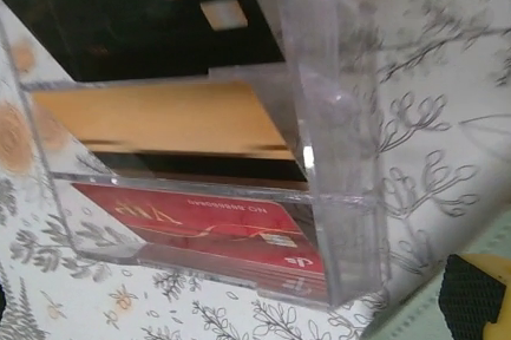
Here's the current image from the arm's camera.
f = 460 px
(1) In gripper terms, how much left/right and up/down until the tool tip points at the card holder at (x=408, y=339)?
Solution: 2.4 in to the right; 2.3 in down
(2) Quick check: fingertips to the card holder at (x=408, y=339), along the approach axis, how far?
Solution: 1.2 in
